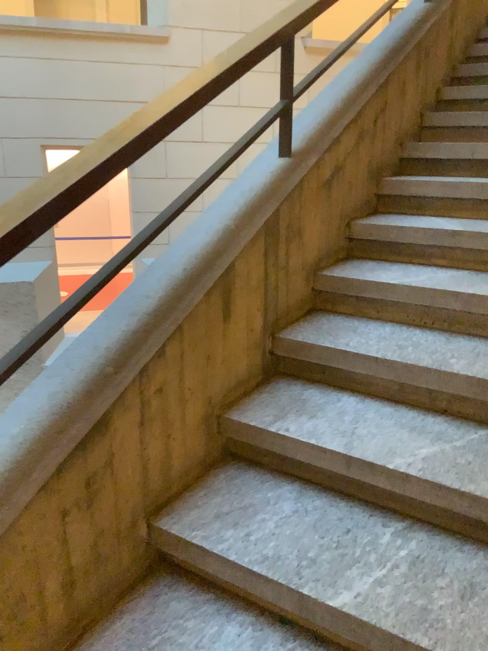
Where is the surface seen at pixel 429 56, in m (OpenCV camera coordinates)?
(0.99, -1.40, 2.87)

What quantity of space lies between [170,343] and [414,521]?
755 mm

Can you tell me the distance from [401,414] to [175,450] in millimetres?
665

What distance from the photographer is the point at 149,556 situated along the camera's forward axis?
1390mm

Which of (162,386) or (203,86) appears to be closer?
(162,386)

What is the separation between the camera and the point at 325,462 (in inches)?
56.1

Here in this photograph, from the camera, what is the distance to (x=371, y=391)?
168 centimetres

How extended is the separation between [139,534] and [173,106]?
3.50 ft

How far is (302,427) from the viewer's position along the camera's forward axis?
4.93 feet

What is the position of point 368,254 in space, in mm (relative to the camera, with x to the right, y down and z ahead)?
(511, -261, 2193)

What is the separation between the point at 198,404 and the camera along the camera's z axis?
4.91 ft

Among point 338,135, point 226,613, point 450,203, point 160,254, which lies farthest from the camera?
point 450,203

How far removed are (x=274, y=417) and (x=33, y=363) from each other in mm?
691

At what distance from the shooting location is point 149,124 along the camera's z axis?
1262 mm

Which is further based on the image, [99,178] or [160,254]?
[160,254]

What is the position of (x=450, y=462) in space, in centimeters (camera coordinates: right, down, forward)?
(51, 36, 133)

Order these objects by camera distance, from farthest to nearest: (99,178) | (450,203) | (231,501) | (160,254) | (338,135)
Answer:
(450,203) > (338,135) > (160,254) > (231,501) > (99,178)

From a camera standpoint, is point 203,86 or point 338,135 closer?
point 203,86

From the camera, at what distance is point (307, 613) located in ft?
3.87

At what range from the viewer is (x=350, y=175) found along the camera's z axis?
220 cm

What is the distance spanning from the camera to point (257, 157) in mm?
1949

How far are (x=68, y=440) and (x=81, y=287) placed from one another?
1.13 ft

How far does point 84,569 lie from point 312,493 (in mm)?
607
